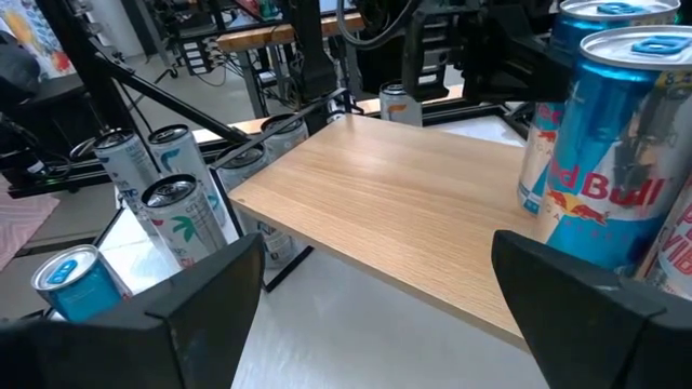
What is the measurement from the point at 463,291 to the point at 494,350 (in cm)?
16.0

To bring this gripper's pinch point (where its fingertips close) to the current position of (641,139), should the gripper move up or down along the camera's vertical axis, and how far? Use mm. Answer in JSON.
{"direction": "up", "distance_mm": 40}

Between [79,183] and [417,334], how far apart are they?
74.3cm

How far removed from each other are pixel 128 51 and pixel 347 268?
6148mm

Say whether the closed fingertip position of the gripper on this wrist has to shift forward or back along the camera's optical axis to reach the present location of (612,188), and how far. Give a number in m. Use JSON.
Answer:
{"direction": "forward", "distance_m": 0.046}

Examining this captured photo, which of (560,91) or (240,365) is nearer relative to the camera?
(560,91)

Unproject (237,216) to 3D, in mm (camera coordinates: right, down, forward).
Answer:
(-108, 24, 355)

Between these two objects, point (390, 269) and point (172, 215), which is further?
point (172, 215)

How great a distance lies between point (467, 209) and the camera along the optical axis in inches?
10.90

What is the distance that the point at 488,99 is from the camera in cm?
23.3

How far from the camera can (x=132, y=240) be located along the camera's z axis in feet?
1.798

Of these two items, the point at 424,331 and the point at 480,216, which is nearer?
the point at 480,216

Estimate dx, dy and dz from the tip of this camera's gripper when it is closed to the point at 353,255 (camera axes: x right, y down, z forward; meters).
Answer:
(-0.004, 0.027, 0.145)

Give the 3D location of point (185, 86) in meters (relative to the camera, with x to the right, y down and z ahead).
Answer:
(-1.827, -1.229, 4.021)

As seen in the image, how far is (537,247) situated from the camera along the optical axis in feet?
0.299

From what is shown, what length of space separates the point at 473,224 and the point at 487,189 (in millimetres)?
45

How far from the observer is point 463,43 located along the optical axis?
223 millimetres

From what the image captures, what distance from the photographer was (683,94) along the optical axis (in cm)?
12.7

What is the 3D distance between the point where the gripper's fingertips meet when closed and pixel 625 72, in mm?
119

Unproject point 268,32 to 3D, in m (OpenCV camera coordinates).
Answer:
(-0.402, -0.861, 1.869)

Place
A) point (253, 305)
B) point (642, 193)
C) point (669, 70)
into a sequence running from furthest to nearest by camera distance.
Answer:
point (642, 193) → point (669, 70) → point (253, 305)

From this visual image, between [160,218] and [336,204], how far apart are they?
0.171 metres

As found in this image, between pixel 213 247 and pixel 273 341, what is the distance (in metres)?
0.119

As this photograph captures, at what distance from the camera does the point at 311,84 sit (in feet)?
1.979

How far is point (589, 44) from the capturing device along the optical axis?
0.493 feet

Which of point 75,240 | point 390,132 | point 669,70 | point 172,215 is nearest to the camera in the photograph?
point 669,70

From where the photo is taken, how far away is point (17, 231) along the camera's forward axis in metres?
2.120
